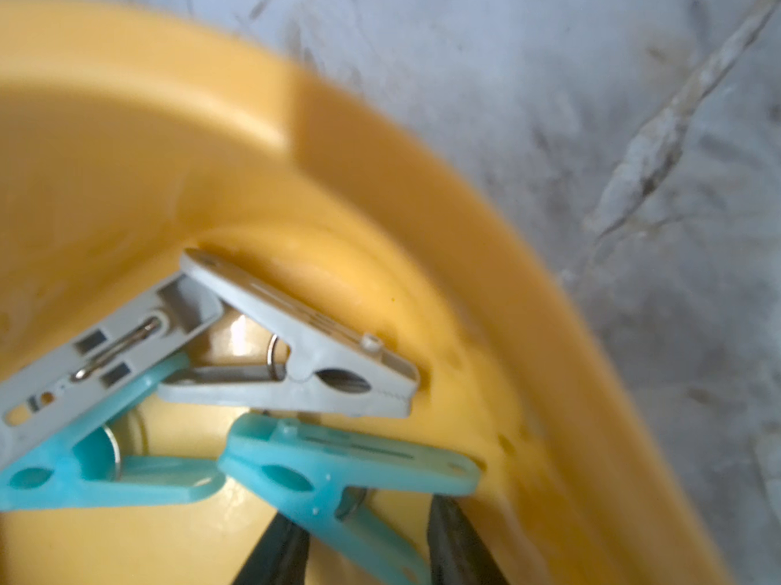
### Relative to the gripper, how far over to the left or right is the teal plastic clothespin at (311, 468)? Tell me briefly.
Should be 0.014 m left.

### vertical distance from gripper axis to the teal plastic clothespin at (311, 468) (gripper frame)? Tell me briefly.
Shift 0.019 m up to line up.

